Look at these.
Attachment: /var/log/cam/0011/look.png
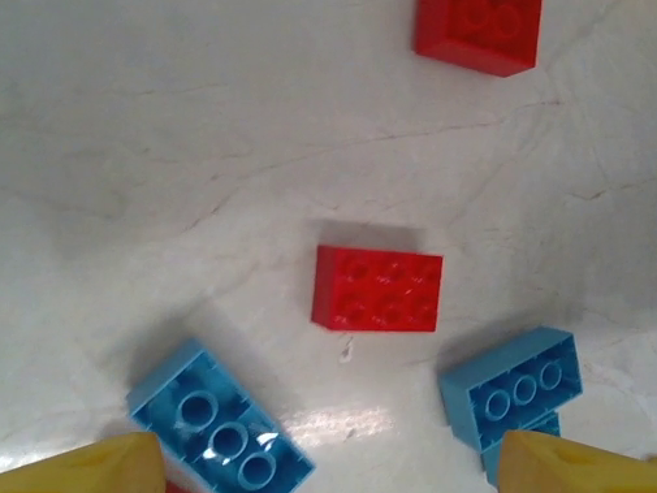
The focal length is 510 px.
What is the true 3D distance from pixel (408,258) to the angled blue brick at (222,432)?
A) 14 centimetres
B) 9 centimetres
B
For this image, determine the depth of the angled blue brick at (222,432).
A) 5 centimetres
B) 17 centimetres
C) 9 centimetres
B
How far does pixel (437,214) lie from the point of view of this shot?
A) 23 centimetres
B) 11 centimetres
A
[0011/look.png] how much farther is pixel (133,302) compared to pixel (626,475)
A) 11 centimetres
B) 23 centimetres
A
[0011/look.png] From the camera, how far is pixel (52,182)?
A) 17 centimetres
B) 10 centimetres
A
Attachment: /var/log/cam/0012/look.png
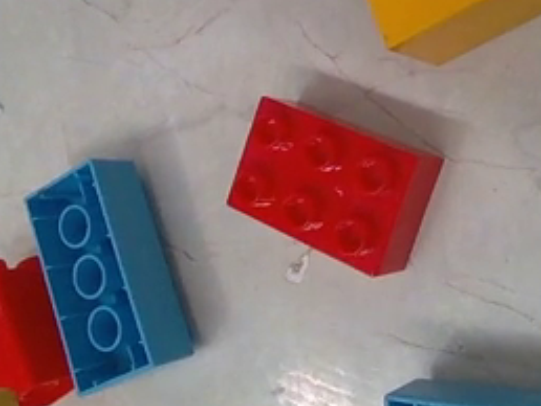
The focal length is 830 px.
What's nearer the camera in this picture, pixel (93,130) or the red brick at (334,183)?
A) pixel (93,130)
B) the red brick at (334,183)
B
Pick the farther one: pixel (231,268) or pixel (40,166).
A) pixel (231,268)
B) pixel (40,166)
B
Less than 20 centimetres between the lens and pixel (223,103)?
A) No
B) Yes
A
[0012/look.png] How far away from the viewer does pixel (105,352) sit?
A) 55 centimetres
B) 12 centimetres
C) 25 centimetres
C
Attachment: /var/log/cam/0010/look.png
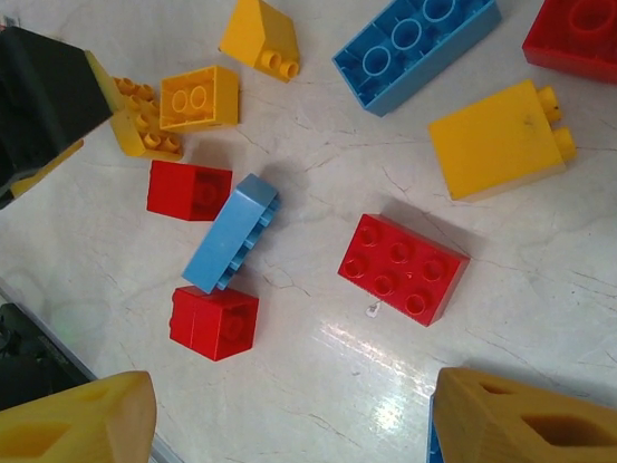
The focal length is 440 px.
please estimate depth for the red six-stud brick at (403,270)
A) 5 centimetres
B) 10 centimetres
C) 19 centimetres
C
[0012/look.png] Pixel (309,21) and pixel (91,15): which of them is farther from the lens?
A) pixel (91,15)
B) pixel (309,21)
A
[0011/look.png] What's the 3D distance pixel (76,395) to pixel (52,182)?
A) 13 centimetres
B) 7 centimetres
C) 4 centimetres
B
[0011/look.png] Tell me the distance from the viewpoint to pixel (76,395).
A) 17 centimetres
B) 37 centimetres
A
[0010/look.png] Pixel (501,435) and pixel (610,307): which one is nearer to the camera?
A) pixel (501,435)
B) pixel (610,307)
A
